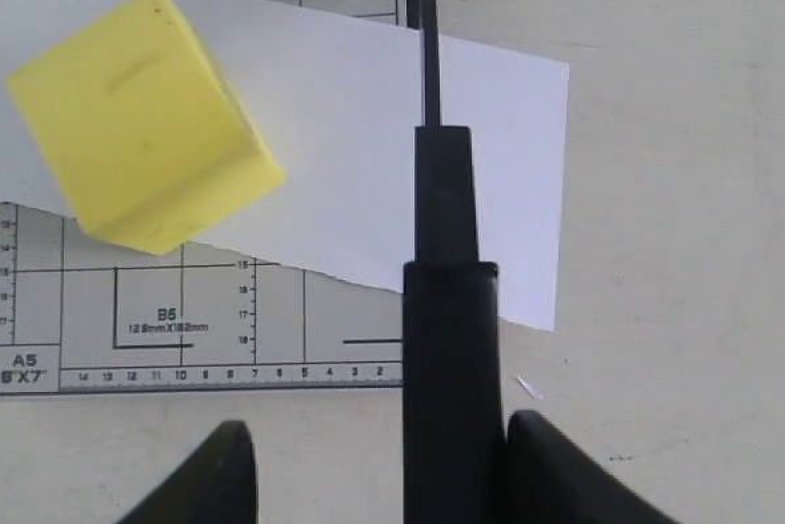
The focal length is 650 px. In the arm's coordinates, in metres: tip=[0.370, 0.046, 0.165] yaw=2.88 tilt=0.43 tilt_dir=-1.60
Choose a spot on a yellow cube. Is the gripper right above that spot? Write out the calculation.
Yellow cube: pixel (155, 154)
Spot straight below the gripper: (384, 470)
Gap right in the picture ≈ -0.080 m
Gap up in the picture ≈ 0.080 m
Picture right, in the arm's axes = (cos(yaw), sin(yaw)) = (cos(2.88), sin(2.88)) = (-0.966, 0.259)
Picture up, in the arm's axes = (-sin(yaw), cos(yaw)) = (-0.259, -0.966)
Move = gap right * picture right + gap up * picture up = -0.080 * (-0.966, 0.259) + 0.080 * (-0.259, -0.966) = (0.057, -0.098) m
New position = tip + move = (0.370, 0.046) + (0.057, -0.098) = (0.427, -0.052) m
Length of the move = sqrt(0.057^2 + (-0.098)^2) = 0.113 m
Lined up (within 0.02 m)? 0.113 >= 0.02, so no
